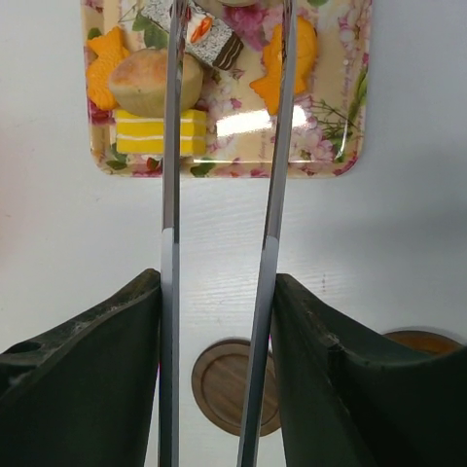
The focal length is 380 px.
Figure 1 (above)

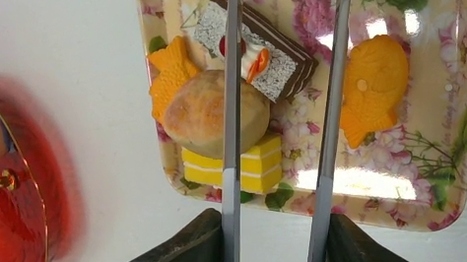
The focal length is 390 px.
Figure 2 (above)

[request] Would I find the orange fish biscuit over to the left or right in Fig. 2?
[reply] right
